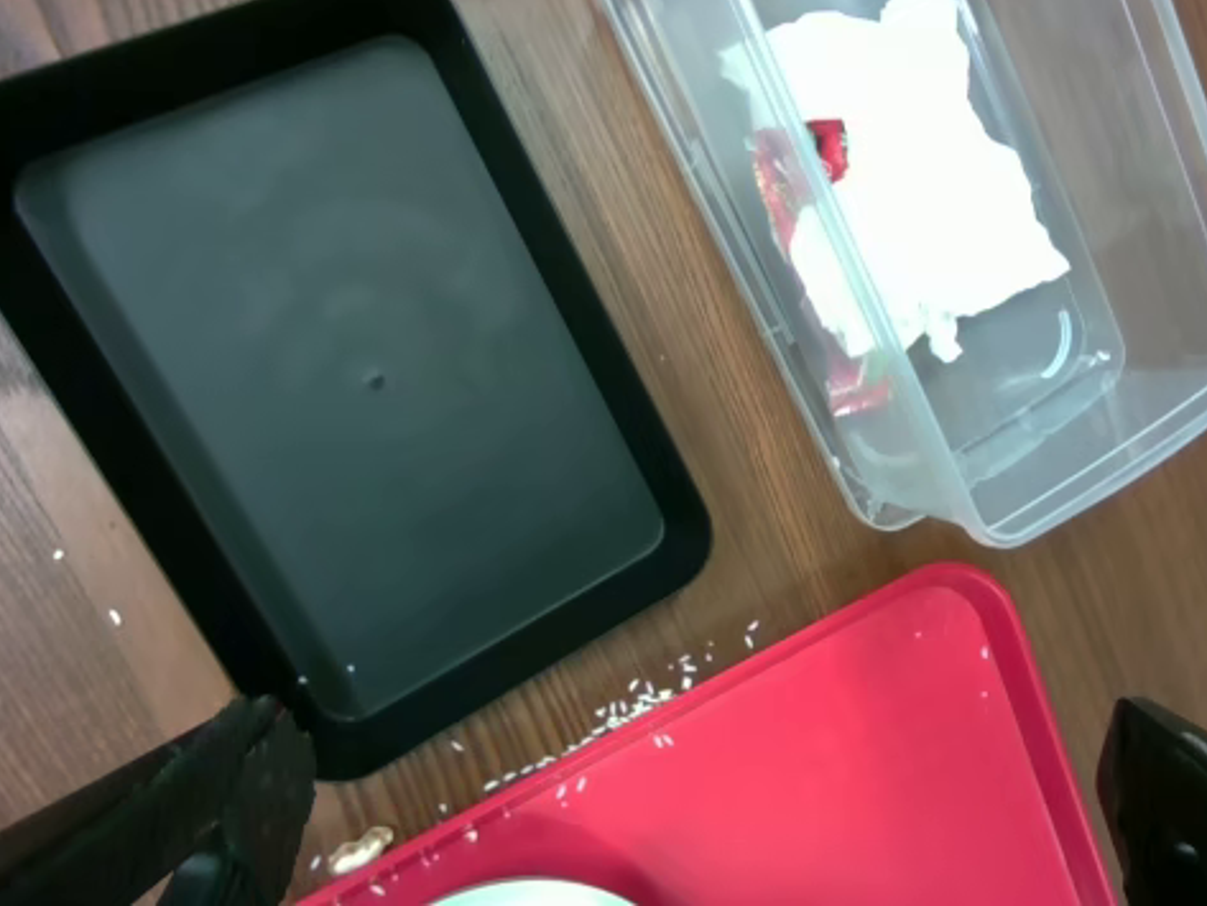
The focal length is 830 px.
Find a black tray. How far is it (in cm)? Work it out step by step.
Pixel: (241, 205)
Edge pixels: (151, 36), (530, 672)
Size in the image = √((530 - 151)² + (672 - 36)²) = 740 px
Real size ≈ 28.9 cm
Depth = focal length × real size / size in the image = 830 × 28.9 / 740 = 32.4 cm
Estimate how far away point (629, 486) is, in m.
0.380
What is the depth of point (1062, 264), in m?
0.433
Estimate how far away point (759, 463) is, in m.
0.402
